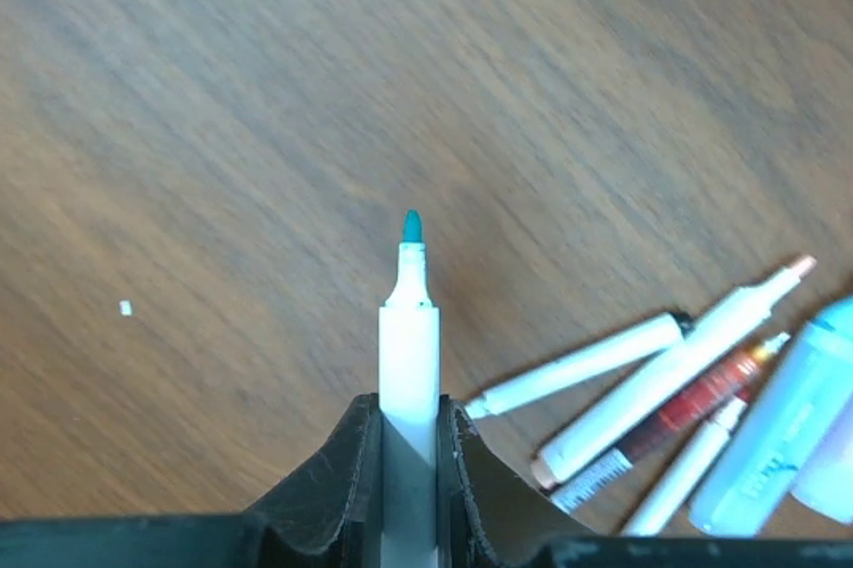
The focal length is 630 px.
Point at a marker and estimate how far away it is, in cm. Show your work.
Pixel: (745, 307)
Edges: (537, 478), (809, 256)
Span in pixels = √((809 − 537)² + (478 − 256)²) = 351 px
Real span ≈ 11.5 cm
Distance = focal length × real span / span in pixels = 630 × 11.5 / 351 = 20.6 cm
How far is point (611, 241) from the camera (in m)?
0.203
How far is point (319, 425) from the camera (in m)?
0.231
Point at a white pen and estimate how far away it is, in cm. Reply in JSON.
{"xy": [409, 317], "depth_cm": 12.5}
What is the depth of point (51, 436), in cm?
24.2
